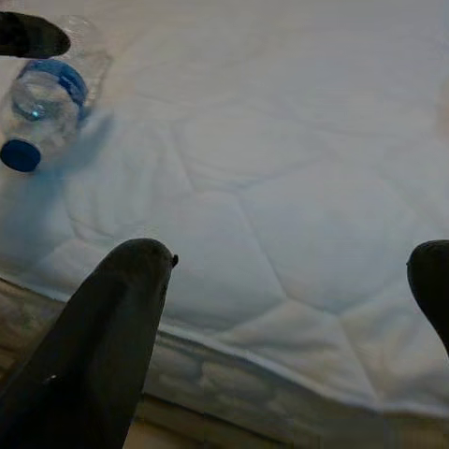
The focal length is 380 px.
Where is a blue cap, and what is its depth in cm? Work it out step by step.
Pixel: (20, 153)
Opposite edges: (13, 169), (26, 142)
Apparent span = √((26 - 13)² + (169 - 142)²) = 30 px
Physical span ≈ 2.7 cm
Distance = focal length · physical span / apparent span = 380 · 2.7 / 30 = 34.2 cm
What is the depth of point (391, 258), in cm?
24.8
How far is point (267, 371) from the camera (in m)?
0.273
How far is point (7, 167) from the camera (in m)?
0.356
